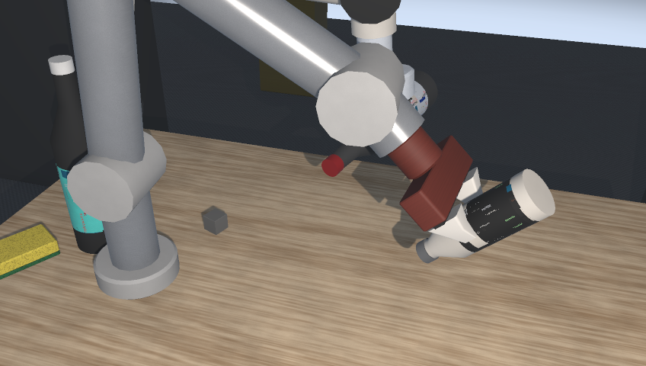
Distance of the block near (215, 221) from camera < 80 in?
Yes.

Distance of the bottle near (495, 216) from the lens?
25.4 in.

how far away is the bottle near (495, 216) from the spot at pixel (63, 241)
26.4 in.

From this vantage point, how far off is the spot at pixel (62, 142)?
31.3 in.

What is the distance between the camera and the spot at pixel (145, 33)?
108.0 in.

